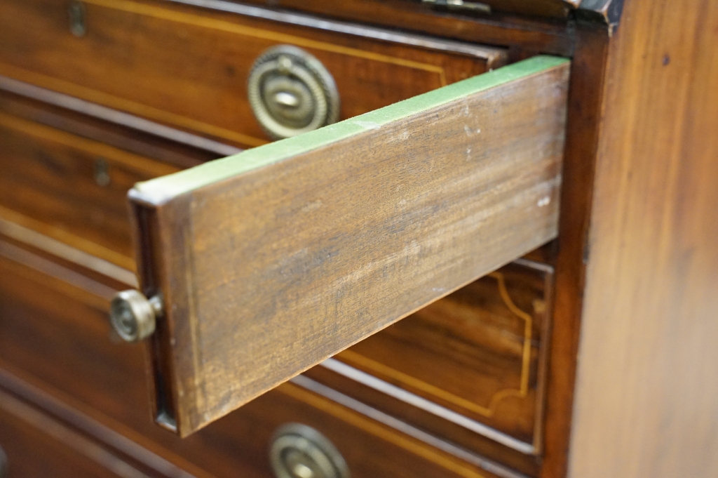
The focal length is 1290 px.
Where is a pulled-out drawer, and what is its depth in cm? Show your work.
Pixel: (342, 236)
Endpoints: (123, 337), (565, 118)
Span in the image = √((565 - 123)² + (337 - 118)²) = 493 px
Real span ≈ 23.6 cm
Distance = focal length × real span / span in the image = 1290 × 23.6 / 493 = 61.8 cm
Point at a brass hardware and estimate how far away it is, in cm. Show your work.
Pixel: (292, 93)
Endpoints: (257, 59), (326, 124)
Span in the image = √((326 - 257)² + (124 - 59)²) = 95 px
Real span ≈ 5.9 cm
Distance = focal length × real span / span in the image = 1290 × 5.9 / 95 = 80.1 cm
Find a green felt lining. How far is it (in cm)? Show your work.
Pixel: (331, 135)
Endpoints: (133, 196), (564, 59)
Span in the image = √((564 - 133)² + (196 - 59)²) = 452 px
Real span ≈ 21.2 cm
Distance = focal length × real span / span in the image = 1290 × 21.2 / 452 = 60.5 cm
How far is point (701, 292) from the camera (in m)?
0.836
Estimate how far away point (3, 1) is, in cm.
97.4
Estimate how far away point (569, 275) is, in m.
0.748
